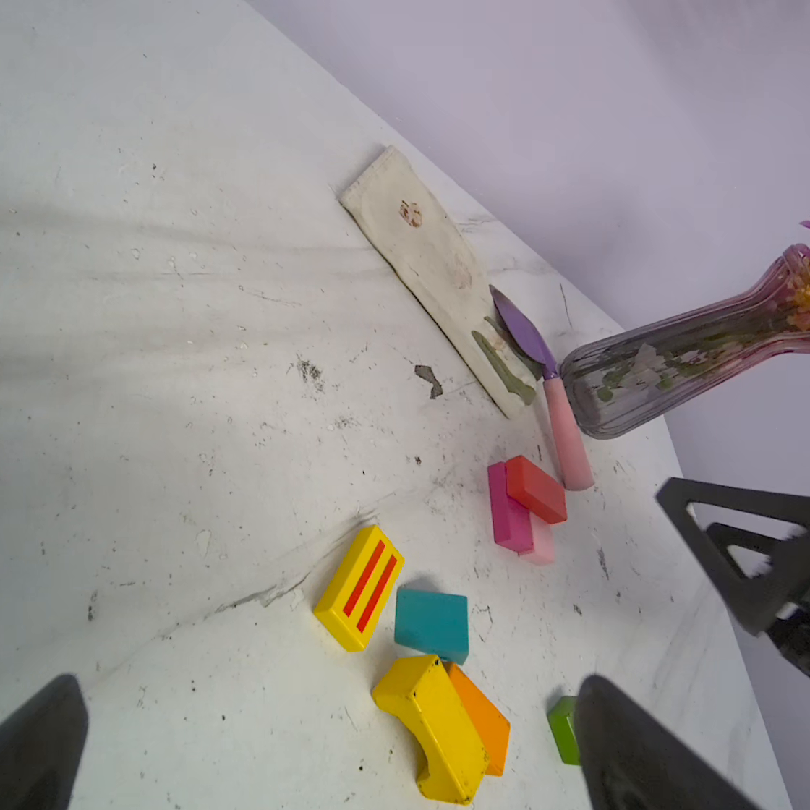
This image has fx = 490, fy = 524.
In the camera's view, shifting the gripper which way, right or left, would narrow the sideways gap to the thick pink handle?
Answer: right
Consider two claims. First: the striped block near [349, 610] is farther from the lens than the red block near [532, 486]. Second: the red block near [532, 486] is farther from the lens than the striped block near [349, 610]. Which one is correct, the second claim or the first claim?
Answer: the second claim
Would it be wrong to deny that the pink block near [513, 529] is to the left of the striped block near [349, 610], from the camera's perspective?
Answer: no
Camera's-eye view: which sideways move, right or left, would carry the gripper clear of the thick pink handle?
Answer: left
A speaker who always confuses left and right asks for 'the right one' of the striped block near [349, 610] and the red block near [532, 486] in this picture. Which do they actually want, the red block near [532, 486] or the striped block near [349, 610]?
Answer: the striped block
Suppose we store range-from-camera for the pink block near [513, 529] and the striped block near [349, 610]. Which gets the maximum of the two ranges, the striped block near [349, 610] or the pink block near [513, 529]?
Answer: the pink block
